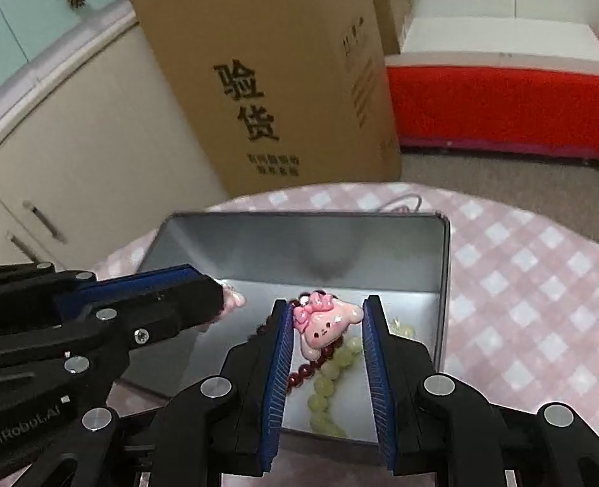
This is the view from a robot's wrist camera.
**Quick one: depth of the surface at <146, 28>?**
roughly 76.0 centimetres

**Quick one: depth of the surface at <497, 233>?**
roughly 21.3 centimetres

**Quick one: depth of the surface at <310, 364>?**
roughly 19.8 centimetres

